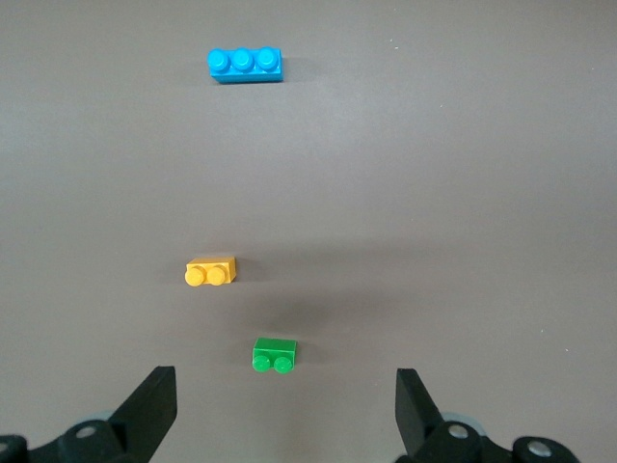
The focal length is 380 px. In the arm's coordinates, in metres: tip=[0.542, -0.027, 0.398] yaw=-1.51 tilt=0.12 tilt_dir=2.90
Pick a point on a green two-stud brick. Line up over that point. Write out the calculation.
Green two-stud brick: pixel (275, 354)
Spot straight below the gripper: (314, 223)
Error right in the image ≈ -0.061 m
Error up in the image ≈ -0.193 m
Image right, in the arm's axes = (cos(yaw), sin(yaw)) = (cos(-1.51), sin(-1.51)) = (0.061, -0.998)
Image up, in the arm's axes = (-sin(yaw), cos(yaw)) = (0.998, 0.061)
Move = error right × image right + error up × image up = -0.061 × (0.061, -0.998) + (-0.193) × (0.998, 0.061) = (-0.196, 0.049) m
Target = tip + move = (0.542, -0.027) + (-0.196, 0.049) = (0.346, 0.022) m
Distance to move = √((-0.196)² + 0.049²) = 0.202 m
Lined up already (within 0.02 m)? 0.202 ≥ 0.02, so no
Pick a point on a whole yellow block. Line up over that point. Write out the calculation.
Whole yellow block: pixel (210, 270)
Spot straight below the gripper: (314, 223)
Error right in the image ≈ -0.145 m
Error up in the image ≈ -0.056 m
Image right, in the arm's axes = (cos(yaw), sin(yaw)) = (cos(-1.51), sin(-1.51)) = (0.061, -0.998)
Image up, in the arm's axes = (-sin(yaw), cos(yaw)) = (0.998, 0.061)
Move = error right × image right + error up × image up = -0.145 × (0.061, -0.998) + (-0.056) × (0.998, 0.061) = (-0.065, 0.141) m
Target = tip + move = (0.542, -0.027) + (-0.065, 0.141) = (0.477, 0.114) m
Distance to move = √((-0.065)² + 0.141²) = 0.155 m
Lined up already (within 0.02 m)? 0.155 ≥ 0.02, so no
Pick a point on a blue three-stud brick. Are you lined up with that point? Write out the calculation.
Blue three-stud brick: pixel (243, 65)
Spot straight below the gripper: (314, 223)
Error right in the image ≈ -0.088 m
Error up in the image ≈ 0.217 m
Image right, in the arm's axes = (cos(yaw), sin(yaw)) = (cos(-1.51), sin(-1.51)) = (0.061, -0.998)
Image up, in the arm's axes = (-sin(yaw), cos(yaw)) = (0.998, 0.061)
Move = error right × image right + error up × image up = -0.088 × (0.061, -0.998) + 0.217 × (0.998, 0.061) = (0.211, 0.101) m
Target = tip + move = (0.542, -0.027) + (0.211, 0.101) = (0.753, 0.074) m
Distance to move = √(0.211² + 0.101²) = 0.234 m
Lined up (within 0.02 m)? 0.234 ≥ 0.02, so no
